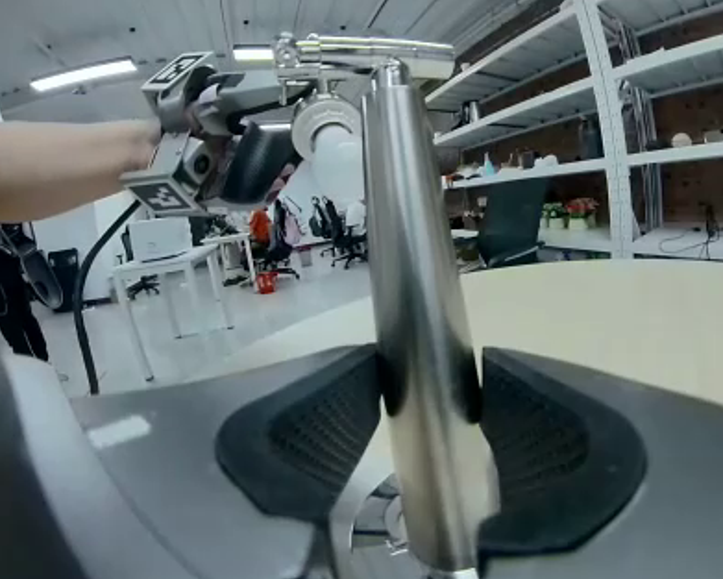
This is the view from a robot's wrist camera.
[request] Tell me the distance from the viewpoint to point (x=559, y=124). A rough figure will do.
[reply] Looks like 1.4 metres.
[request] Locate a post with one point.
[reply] (x=398, y=217)
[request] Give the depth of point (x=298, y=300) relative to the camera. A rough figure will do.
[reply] I'd estimate 3.1 metres.
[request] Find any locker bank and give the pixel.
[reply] I'd need a view that shows the locker bank, and this one doesn't.
